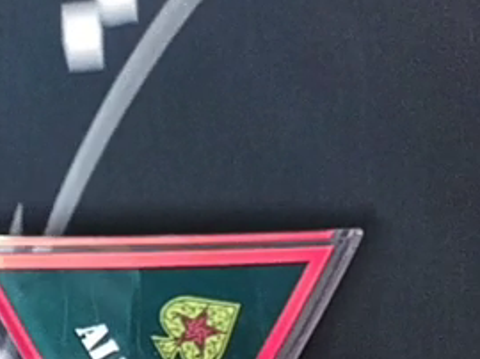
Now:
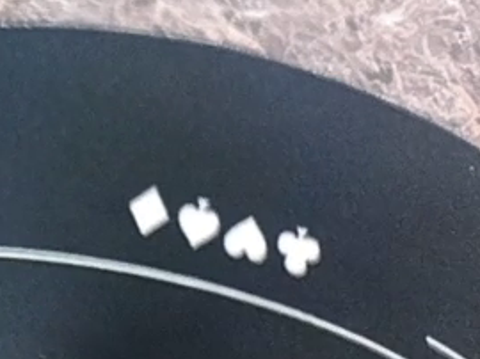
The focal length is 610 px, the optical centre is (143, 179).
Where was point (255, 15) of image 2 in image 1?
out of view
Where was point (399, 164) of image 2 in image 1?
out of view
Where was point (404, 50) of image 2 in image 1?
out of view
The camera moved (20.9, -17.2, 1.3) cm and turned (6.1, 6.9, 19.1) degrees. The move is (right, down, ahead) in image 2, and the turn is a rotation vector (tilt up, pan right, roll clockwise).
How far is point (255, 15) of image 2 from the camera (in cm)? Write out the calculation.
In image 1: out of view, so can't triangulate
Depth by eye ≈ 13.9 cm
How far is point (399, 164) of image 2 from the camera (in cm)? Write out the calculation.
In image 1: out of view, so can't triangulate
Depth by eye ≈ 12.9 cm
